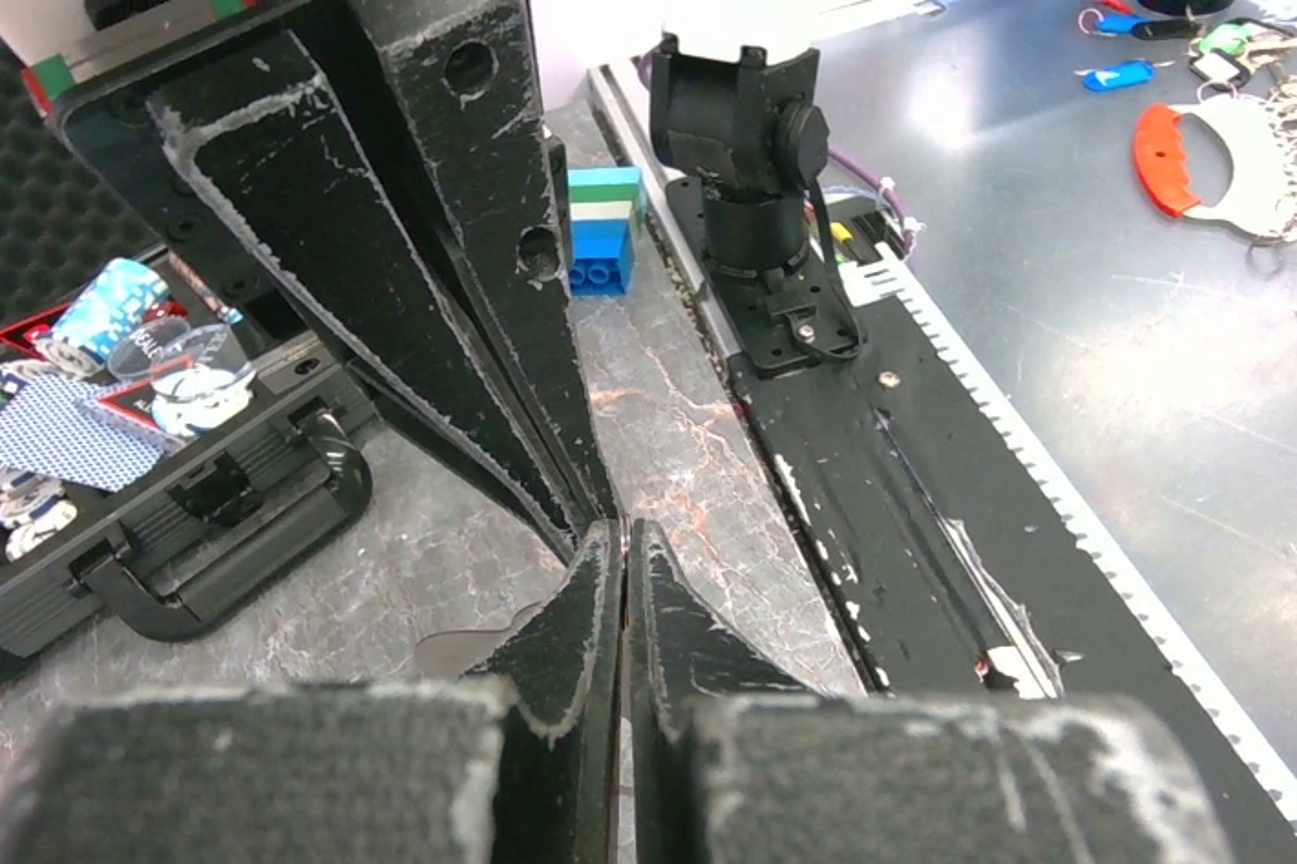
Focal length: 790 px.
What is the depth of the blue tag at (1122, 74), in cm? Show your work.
True span ≈ 5.2 cm
Endpoints: (1085, 84), (1152, 67)
Apparent span = √((1152 − 1085)² + (84 − 67)²) = 69 px
Depth = focal length × true span / apparent span = 790 × 5.2 / 69 = 59.5 cm
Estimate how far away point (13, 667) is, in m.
0.390
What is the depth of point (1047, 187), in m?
0.518
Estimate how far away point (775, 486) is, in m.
0.422
